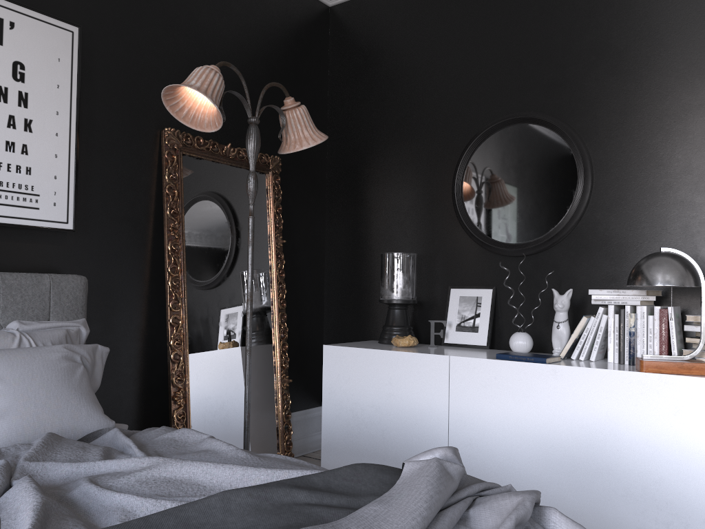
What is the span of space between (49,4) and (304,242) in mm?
2257

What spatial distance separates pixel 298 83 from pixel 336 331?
1.92 meters

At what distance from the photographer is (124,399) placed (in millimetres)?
3435

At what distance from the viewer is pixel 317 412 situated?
15.6ft

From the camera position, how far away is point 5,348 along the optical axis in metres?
2.43

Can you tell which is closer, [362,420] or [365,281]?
[362,420]

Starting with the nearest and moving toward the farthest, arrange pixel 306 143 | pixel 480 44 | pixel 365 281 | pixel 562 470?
pixel 562 470, pixel 306 143, pixel 480 44, pixel 365 281

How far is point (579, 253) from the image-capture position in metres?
3.69

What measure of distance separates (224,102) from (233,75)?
0.22 m

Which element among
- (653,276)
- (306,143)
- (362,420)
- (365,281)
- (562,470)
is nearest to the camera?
(653,276)

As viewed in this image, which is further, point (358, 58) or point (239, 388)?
point (358, 58)

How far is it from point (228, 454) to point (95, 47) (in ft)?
8.02

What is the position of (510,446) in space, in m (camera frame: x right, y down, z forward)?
(0.84, 0.90, 3.23)

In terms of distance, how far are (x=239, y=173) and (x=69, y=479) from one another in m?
2.65

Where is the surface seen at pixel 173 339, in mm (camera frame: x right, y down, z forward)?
(-1030, 360, 3519)

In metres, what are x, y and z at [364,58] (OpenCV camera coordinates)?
(0.09, -1.68, 4.69)

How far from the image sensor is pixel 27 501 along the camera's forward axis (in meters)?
1.42

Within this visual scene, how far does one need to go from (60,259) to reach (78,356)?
2.54ft

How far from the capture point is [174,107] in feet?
10.0

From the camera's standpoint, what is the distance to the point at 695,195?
3325 millimetres

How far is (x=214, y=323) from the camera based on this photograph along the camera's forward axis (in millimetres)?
3797

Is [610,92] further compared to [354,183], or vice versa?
[354,183]

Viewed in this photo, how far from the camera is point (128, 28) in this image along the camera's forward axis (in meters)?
3.45
